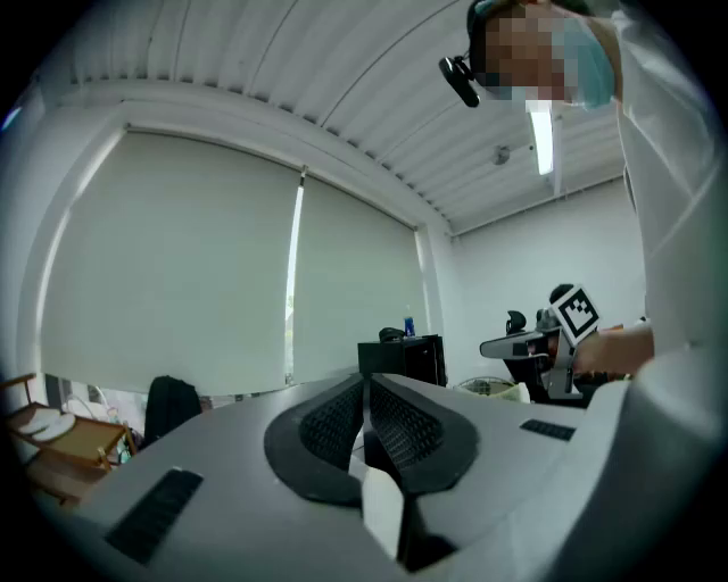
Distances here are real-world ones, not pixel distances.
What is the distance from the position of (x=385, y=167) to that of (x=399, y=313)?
1.68m

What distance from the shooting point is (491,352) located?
0.733ft

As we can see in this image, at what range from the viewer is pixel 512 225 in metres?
2.24

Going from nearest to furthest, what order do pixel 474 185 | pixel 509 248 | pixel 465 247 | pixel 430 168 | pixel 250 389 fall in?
pixel 250 389, pixel 430 168, pixel 474 185, pixel 509 248, pixel 465 247

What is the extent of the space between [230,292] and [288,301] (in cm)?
37.0

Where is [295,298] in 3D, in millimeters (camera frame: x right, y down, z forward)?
(-469, 58, 1121)

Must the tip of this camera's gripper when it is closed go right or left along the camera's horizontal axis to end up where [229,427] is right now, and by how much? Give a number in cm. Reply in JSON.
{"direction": "left", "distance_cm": 6.2}

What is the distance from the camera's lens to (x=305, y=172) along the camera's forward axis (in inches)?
53.13

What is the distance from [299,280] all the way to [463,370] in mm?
2658

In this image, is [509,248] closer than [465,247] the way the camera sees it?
Yes

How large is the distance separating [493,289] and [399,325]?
188.8 cm

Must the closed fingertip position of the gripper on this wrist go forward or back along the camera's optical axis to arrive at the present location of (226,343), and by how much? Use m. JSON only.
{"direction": "forward", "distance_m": 0.691}

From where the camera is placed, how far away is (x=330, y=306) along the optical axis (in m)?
1.29

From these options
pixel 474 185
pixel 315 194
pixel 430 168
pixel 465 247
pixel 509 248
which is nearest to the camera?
pixel 315 194

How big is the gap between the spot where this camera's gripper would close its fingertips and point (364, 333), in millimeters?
1374

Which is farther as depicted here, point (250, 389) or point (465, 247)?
point (465, 247)

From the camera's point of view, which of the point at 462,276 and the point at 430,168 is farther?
the point at 462,276

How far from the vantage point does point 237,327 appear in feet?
2.82

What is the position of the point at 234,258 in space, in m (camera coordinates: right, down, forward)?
(-0.803, -0.195, 0.913)

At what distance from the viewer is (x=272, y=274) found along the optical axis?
1.06 meters

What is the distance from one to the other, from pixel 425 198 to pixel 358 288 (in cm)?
180.1

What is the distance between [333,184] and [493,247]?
2.68 m

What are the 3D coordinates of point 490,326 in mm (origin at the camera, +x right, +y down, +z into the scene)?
(2041, 596, 2372)

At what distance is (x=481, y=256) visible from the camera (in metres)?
2.60

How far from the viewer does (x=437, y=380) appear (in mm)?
1001

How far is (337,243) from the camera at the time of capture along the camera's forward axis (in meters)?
1.46

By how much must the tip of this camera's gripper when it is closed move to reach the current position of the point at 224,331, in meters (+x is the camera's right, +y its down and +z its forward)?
(-0.802, 0.183, 0.698)
